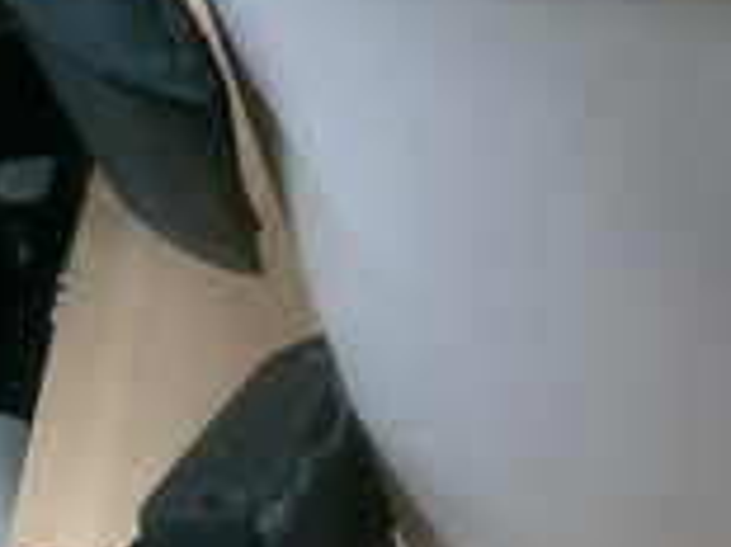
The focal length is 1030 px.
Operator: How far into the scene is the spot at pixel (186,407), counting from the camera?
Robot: 0.28 metres or so.
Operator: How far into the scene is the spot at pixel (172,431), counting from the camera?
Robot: 0.27 metres or so.
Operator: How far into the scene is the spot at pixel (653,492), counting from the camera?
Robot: 0.06 metres or so.
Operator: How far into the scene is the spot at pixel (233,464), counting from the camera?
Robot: 0.08 metres or so.
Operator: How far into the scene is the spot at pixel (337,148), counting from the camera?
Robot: 0.05 metres or so.
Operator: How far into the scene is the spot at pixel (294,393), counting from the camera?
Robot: 0.09 metres or so.
